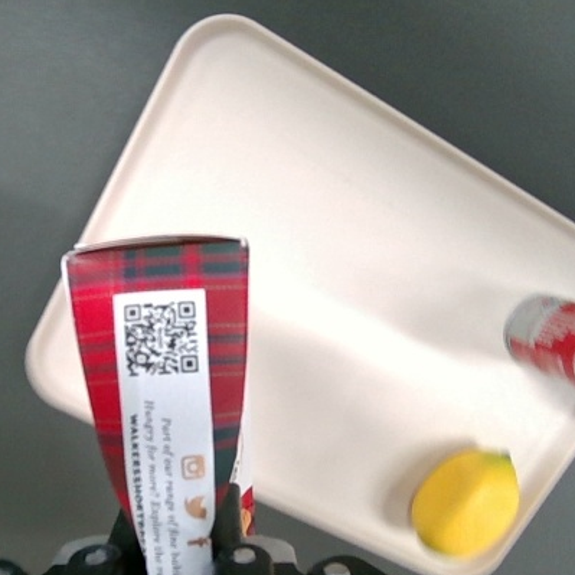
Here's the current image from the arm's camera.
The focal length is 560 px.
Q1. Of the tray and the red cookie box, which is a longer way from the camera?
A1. The tray

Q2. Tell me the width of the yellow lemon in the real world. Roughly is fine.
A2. About 0.08 metres

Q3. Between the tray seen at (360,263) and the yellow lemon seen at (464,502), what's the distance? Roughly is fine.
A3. About 0.18 metres

